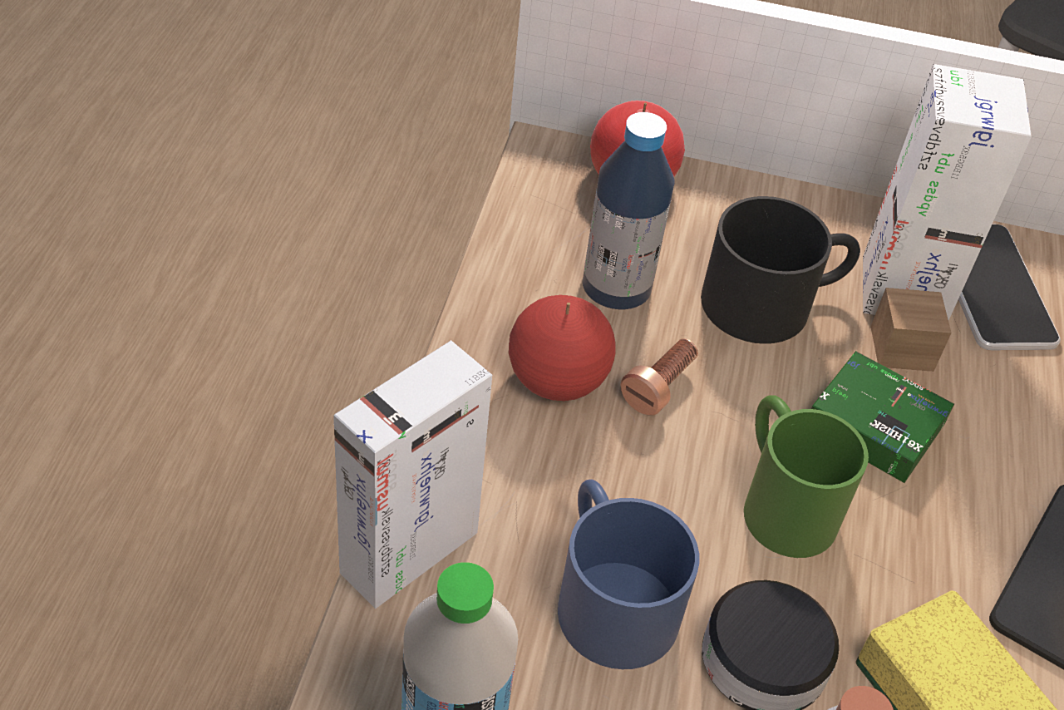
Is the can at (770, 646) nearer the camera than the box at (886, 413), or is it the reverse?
the can
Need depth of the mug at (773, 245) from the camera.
1.131 m
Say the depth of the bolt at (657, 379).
1.010 m
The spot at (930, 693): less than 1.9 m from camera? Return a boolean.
true
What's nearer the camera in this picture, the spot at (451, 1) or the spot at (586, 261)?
the spot at (586, 261)
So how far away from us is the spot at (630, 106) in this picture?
1.172 m
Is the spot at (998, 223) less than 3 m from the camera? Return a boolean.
true
